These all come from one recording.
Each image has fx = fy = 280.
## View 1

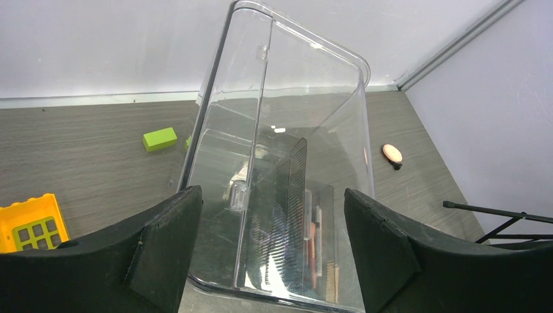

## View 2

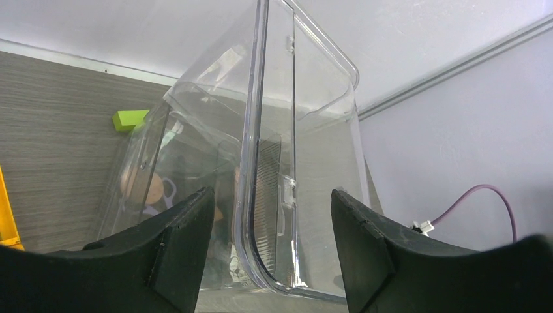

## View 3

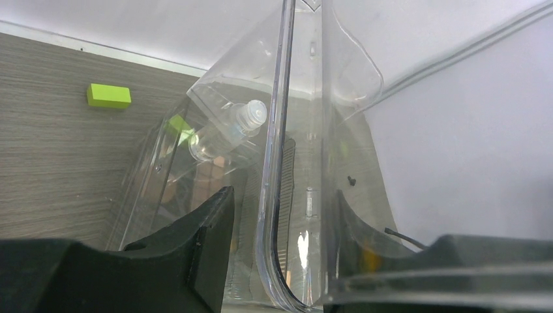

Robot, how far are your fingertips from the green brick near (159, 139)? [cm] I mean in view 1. 38.6 cm in a straight line.
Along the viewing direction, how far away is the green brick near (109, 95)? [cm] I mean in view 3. About 39.6 cm.
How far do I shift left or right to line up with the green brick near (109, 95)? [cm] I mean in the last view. Around 23.4 cm left.
